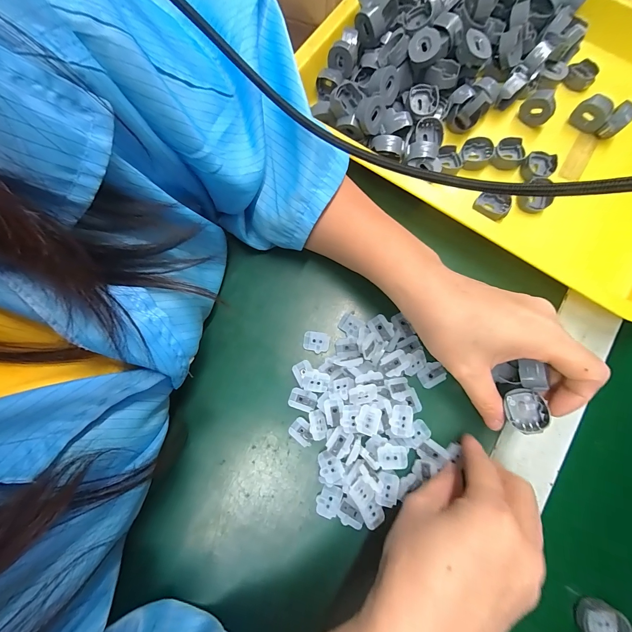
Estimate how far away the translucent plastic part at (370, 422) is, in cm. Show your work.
Edge pixels: (373, 406), (363, 434)
True size ~ 2.2 cm
Size in the image = sqrt((373 - 363)**2 + (434 - 406)**2) = 30 px
Focal length ~ 300 px
Distance from the camera = focal length * true size / size in the image = 300 * 2.2 / 30 = 22.0 cm
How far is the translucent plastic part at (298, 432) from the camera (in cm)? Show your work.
Edge pixels: (290, 425), (310, 445)
True size ~ 2.3 cm
Size in the image = sqrt((310 - 290)**2 + (445 - 425)**2) = 28 px
Distance from the camera = focal length * true size / size in the image = 300 * 2.3 / 28 = 24.6 cm
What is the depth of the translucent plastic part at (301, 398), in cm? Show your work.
Edge pixels: (289, 395), (316, 405)
True size ~ 2.3 cm
Size in the image = sqrt((316 - 289)**2 + (405 - 395)**2) = 29 px
Distance from the camera = focal length * true size / size in the image = 300 * 2.3 / 29 = 23.8 cm
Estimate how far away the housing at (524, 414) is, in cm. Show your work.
Edge pixels: (504, 411), (549, 411)
True size ~ 3.0 cm
Size in the image = 549 - 504 = 45 px
Distance from the camera = focal length * true size / size in the image = 300 * 3.0 / 45 = 20.0 cm
